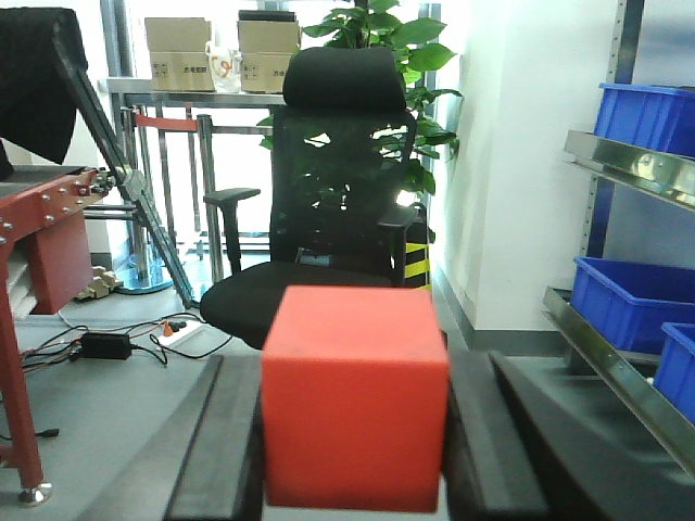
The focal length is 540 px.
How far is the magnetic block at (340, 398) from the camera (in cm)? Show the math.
Physical size ~ 2.9 cm
Edges: (262, 396), (445, 401)
Size in the image = sqrt((445 - 262)**2 + (401 - 396)**2) = 183 px
Depth = focal length * physical size / size in the image = 540 * 2.9 / 183 = 8.6 cm
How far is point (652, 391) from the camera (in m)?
1.254
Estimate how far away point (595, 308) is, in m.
1.592
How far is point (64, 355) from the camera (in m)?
2.021
